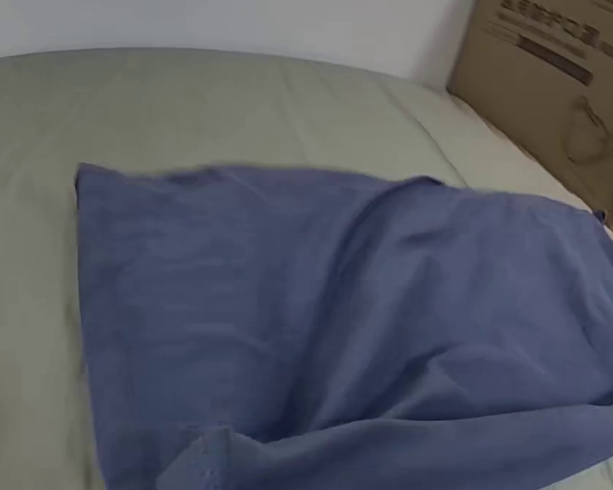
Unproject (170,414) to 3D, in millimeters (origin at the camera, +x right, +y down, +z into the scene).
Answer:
(-62, 78, 173)

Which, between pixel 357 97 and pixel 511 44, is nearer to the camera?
pixel 357 97

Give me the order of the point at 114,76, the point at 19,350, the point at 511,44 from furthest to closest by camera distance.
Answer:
the point at 511,44 → the point at 114,76 → the point at 19,350

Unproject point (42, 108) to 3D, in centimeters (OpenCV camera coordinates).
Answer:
(-32.1, -19.2, 44.9)

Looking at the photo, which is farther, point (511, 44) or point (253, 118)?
point (511, 44)

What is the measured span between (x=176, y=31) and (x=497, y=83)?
0.728 m

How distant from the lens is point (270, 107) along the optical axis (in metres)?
0.563

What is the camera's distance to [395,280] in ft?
0.921

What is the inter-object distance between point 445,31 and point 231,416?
3.662ft

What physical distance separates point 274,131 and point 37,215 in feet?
0.965

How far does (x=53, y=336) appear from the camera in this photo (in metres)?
0.199

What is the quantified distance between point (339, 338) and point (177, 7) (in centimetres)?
80.6

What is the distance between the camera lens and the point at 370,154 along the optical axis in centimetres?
50.6

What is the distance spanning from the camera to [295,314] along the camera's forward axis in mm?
249

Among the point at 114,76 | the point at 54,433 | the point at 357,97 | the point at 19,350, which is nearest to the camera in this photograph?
the point at 54,433

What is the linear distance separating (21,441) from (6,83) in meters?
0.621

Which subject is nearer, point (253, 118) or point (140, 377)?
point (140, 377)

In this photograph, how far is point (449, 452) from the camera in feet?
0.609

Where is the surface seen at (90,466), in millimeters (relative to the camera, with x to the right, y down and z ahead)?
(-95, 99, 150)

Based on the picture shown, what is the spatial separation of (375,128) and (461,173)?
0.448 feet

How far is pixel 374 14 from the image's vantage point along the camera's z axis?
0.913 meters

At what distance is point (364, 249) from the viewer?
0.309 metres

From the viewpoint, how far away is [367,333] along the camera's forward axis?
236 mm
